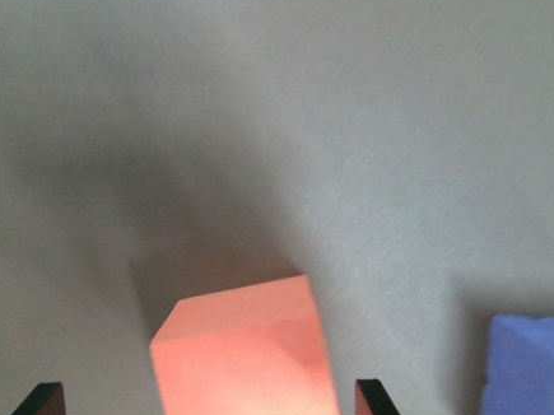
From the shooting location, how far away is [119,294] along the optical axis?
22.9cm

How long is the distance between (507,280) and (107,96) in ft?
0.67

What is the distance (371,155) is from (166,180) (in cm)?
9.5

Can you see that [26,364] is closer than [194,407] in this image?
No

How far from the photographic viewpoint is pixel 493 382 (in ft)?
0.75

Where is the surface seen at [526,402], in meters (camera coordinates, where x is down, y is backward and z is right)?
(0.078, -0.202, 0.099)

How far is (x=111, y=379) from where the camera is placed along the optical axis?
0.23 meters

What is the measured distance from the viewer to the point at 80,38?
0.22 meters

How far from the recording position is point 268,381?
0.17 meters

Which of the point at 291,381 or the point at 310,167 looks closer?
the point at 291,381

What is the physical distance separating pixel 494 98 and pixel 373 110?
0.178 ft

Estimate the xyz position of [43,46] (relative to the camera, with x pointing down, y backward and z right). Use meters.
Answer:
(-0.075, -0.220, -0.108)

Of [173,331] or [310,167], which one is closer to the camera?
[173,331]

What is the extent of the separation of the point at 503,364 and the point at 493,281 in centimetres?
3.7

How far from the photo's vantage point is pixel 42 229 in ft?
0.74

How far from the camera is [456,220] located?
0.23m

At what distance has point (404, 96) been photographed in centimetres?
22.6

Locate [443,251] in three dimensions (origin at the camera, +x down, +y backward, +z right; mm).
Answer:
(20, -232, 76)

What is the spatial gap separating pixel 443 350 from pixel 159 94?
0.583ft

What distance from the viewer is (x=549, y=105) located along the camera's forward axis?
0.747 ft

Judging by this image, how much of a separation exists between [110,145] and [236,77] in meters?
0.07
